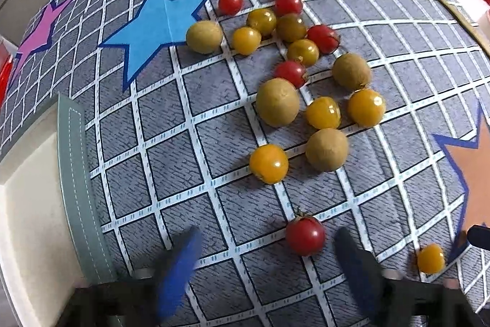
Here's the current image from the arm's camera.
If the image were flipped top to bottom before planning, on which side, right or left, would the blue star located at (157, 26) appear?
Left
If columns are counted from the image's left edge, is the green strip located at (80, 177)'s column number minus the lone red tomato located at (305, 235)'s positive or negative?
Negative
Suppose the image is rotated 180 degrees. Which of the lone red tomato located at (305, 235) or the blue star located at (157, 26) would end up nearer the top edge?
The lone red tomato
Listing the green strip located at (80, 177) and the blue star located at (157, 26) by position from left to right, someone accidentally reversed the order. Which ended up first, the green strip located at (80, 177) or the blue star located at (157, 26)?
The blue star
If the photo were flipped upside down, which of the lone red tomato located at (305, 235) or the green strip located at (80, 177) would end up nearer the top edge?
The lone red tomato
